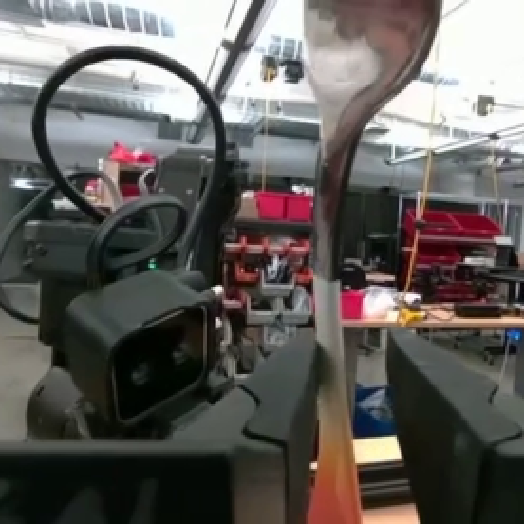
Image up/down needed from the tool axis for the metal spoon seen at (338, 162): Up
